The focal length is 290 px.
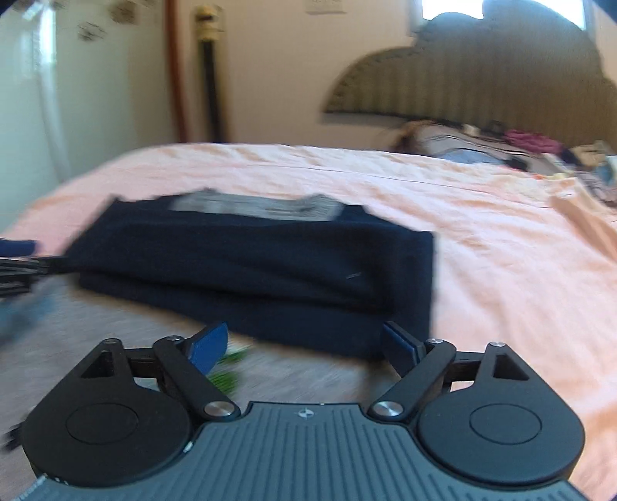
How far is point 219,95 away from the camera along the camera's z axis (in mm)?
1022

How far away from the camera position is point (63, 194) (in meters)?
0.432

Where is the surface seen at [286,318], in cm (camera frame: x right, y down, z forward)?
(-1.2, 4.0, 18.8)

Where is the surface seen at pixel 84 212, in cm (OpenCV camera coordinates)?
(-35.2, -7.3, 35.7)

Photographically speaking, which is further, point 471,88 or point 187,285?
point 471,88

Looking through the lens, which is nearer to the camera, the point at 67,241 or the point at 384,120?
the point at 67,241

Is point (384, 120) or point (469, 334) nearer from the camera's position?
point (469, 334)

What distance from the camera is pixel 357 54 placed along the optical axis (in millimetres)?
991

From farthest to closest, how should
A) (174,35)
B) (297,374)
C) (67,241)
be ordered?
(174,35)
(67,241)
(297,374)

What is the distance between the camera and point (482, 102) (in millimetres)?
952

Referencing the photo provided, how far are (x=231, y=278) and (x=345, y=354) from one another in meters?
0.102

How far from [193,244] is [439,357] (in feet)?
0.739

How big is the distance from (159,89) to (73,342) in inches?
55.89

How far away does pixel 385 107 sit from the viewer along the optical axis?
1086 millimetres

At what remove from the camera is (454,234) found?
273 millimetres

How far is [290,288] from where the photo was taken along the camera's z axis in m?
0.204

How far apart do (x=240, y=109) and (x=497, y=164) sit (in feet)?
3.657

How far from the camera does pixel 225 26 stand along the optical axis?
97.9 cm

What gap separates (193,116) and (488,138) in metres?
1.391

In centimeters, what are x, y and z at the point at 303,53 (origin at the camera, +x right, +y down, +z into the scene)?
(-0.6, -89.3, 102.5)

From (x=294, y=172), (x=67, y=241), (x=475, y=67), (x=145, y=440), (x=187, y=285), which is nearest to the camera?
(x=145, y=440)

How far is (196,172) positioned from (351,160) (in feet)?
0.886

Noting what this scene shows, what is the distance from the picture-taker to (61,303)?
19.6 centimetres
